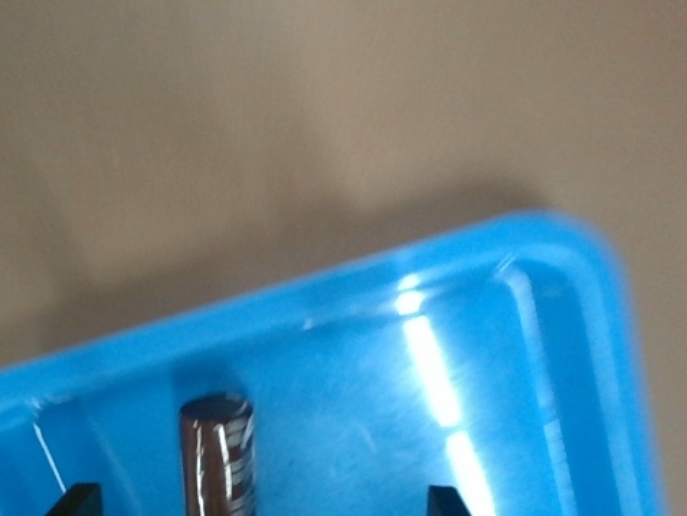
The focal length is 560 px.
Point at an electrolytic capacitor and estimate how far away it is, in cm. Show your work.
Location: (218, 476)
Opposite edges: (185, 478), (254, 476)
Size in the image = √((254 − 185)² + (478 − 476)²) = 69 px
True size ≈ 2.8 cm
Depth = focal length × true size ÷ size in the image = 560 × 2.8 ÷ 69 = 22.7 cm
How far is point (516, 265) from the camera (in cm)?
20.9
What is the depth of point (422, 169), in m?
0.215
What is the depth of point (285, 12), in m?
0.202
